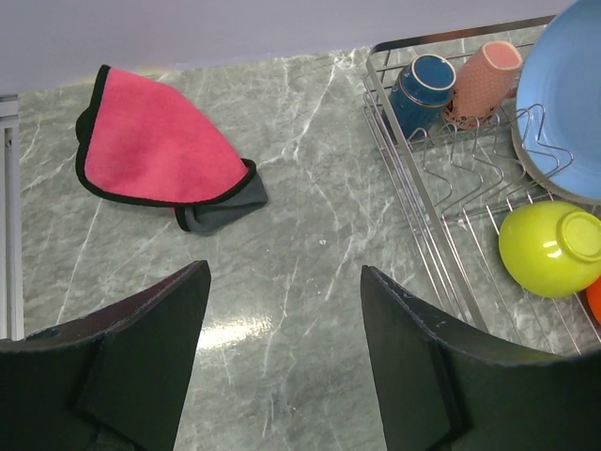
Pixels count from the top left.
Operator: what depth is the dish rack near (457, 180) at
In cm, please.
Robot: 47.6cm
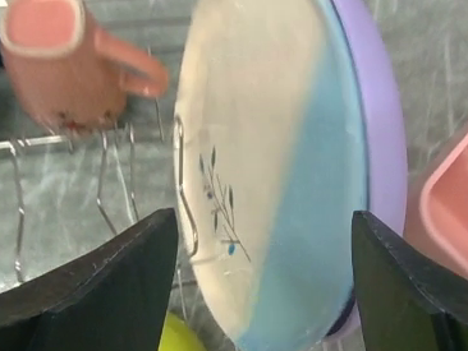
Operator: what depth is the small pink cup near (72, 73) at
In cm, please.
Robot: 27.9cm
